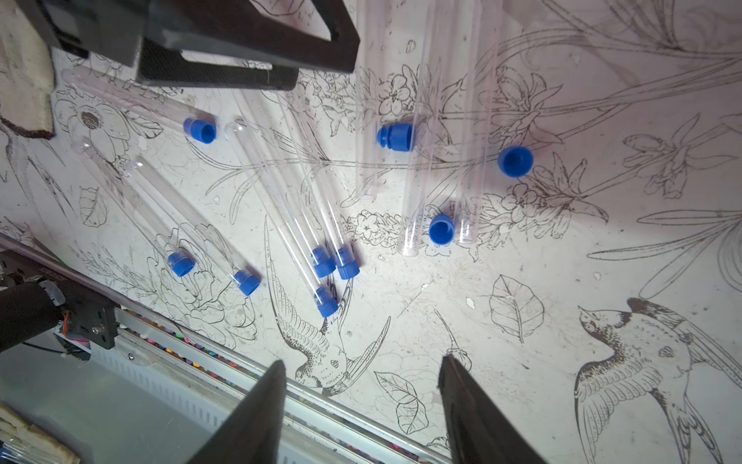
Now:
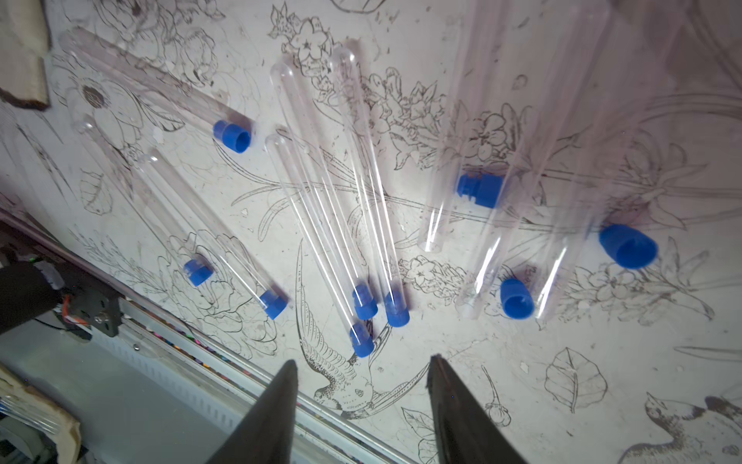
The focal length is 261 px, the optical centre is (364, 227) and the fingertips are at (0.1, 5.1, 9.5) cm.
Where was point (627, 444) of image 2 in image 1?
[577, 366]
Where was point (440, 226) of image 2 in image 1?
[373, 179]
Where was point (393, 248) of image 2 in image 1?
[340, 208]
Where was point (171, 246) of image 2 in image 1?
[158, 244]
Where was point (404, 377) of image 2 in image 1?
[371, 337]
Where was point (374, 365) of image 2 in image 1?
[343, 330]
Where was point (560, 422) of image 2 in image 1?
[514, 355]
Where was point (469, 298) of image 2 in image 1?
[410, 242]
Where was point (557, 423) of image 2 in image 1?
[512, 357]
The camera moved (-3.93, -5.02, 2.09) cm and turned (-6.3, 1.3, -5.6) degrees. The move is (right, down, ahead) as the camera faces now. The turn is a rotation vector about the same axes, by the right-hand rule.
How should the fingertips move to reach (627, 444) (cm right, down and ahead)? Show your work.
In image 1: (577, 366)
Lens distortion: small
Corrected for the turn = (577, 366) rotated by (6.3, -1.3, 5.6) degrees = (544, 347)
Shift in y = 347 − 444 = -97 px
Pixels from centre = 347 − 227 = 120 px
Depth = (focal length × move down − pixels from centre × move ahead) ÷ shift = (261 × (-5.02) − 120 × 2.09) ÷ (-97) = (-1310.22 − 250.8) ÷ (-97) = -1561.02 ÷ (-97) = 16.1 cm
Right of the camera ≈ 16.2 cm
Down from the camera ≈ 12.5 cm
From the fingertips = (right, down, depth) − fingertips = (16.2, 12.5, 16.1) − (0.1, 5.1, 9.5) = (16.1, 7.4, 6.6) cm
If I closed now, would that point be between the fingertips? no
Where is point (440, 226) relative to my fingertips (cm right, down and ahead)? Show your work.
In image 1: (373, 179)
Lens distortion: small
Corrected for the turn = (373, 179) rotated by (6.3, -1.3, 5.6) degrees = (373, 150)
Shift in y = 150 − 226 = -76 px
Pixels from centre = 150 − 227 = -77 px
Depth = (focal length × move down − pixels from centre × move ahead) ÷ shift = (261 × (-5.02) − (-77) × 2.09) ÷ (-76) = (-1310.22 − (-160.93)) ÷ (-76) = -1149.29 ÷ (-76) = 15.1 cm
Right of the camera = (x − centre x) × depth ÷ focal length = (440 − 364) × 15.1 ÷ 261 = 4.4 cm
Down from the camera = (y − centre y) × depth ÷ focal length = (226 − 227) × 15.1 ÷ 261 = -0.1 cm
From the fingertips = (right, down, depth) − fingertips = (4.4, -0.1, 15.1) − (0.1, 5.1, 9.5) = (4.3, -5.2, 5.6) cm
If I closed now, would that point be between the fingertips? no
